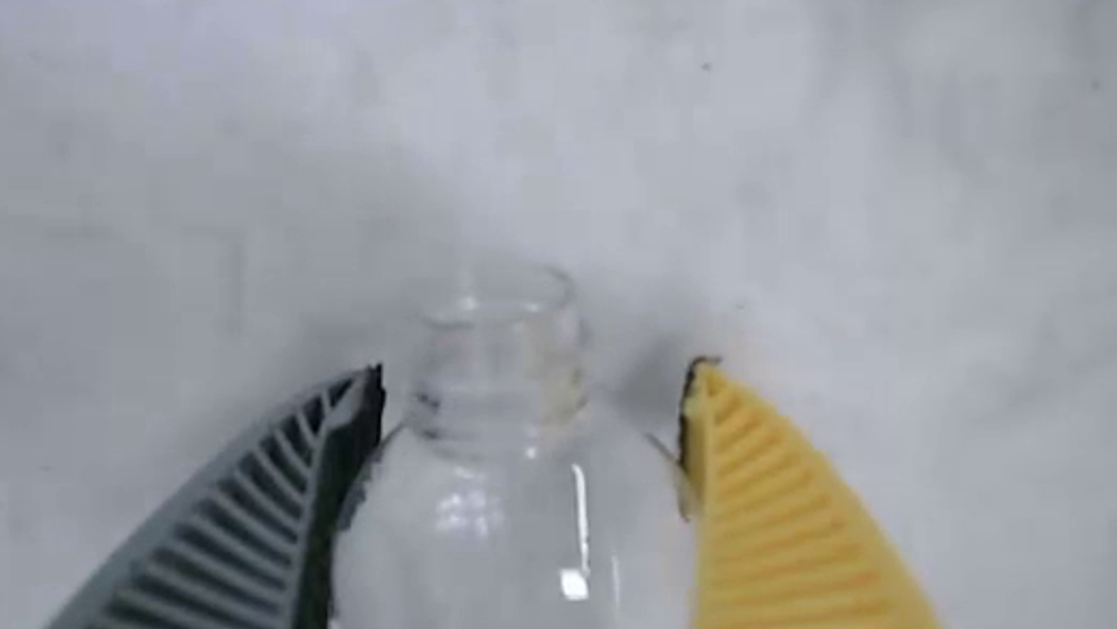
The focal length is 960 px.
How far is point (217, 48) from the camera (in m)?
0.13
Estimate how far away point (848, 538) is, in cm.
9.7
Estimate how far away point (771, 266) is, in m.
0.14
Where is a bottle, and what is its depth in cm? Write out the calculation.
Position in the image: (514, 544)
Edge pixels: (347, 510), (692, 510)
Apparent size = 692 - 347 = 345 px
Physical size: about 3.9 cm
Depth = focal length * physical size / apparent size = 960 * 3.9 / 345 = 10.9 cm
